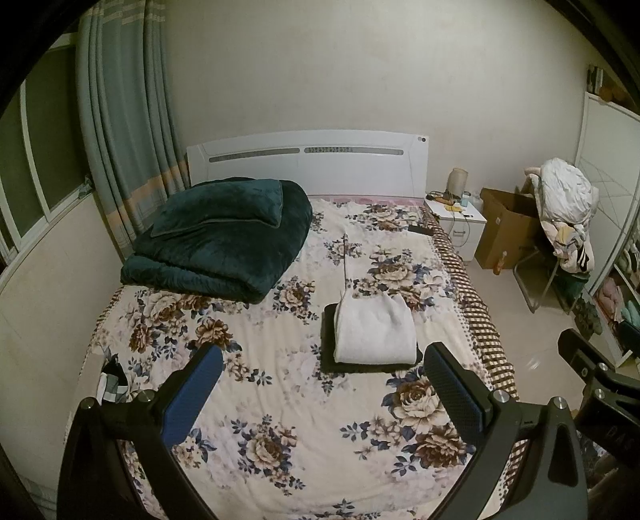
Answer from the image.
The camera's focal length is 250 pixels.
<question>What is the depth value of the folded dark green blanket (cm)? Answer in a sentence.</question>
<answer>It's about 91.0 centimeters away.</answer>
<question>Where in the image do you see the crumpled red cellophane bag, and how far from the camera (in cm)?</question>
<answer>I can't tell, because I don't see any crumpled red cellophane bag.</answer>
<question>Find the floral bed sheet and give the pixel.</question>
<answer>(259,360)</answer>
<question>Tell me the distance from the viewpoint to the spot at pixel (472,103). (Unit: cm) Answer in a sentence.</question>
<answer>It's roughly 116.5 centimeters from the lens.</answer>
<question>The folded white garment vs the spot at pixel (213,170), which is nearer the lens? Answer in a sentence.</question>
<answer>The folded white garment is the nearer one.</answer>
